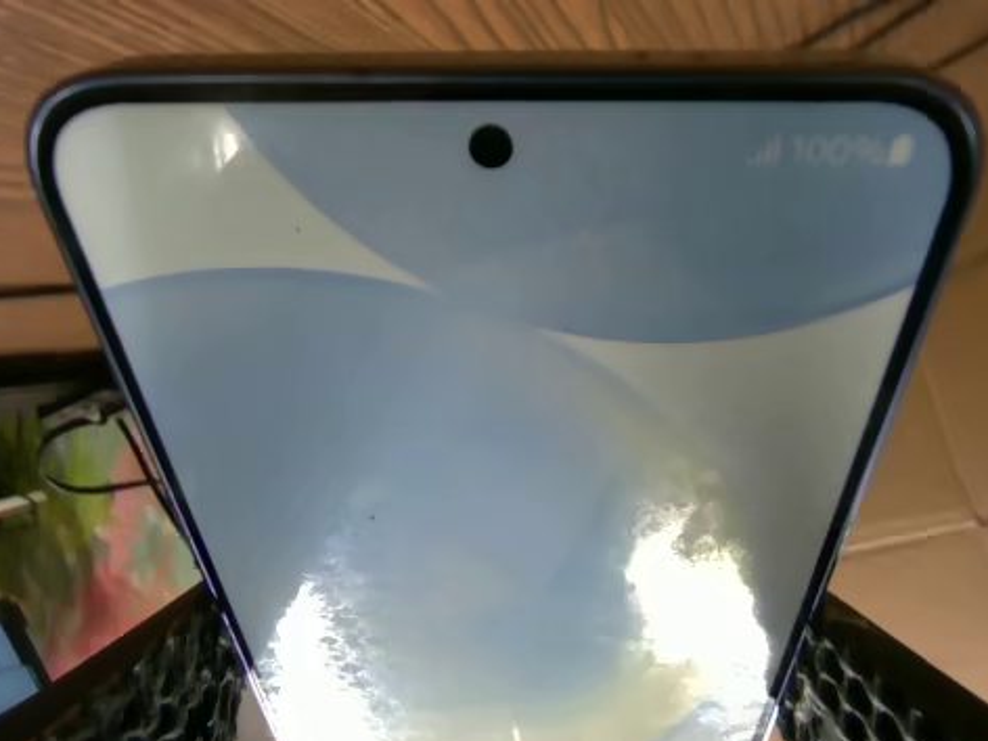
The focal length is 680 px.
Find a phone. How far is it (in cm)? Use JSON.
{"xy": [509, 304], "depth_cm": 6.4}
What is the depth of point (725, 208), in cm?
5.8
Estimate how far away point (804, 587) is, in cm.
8.3
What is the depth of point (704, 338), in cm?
6.5
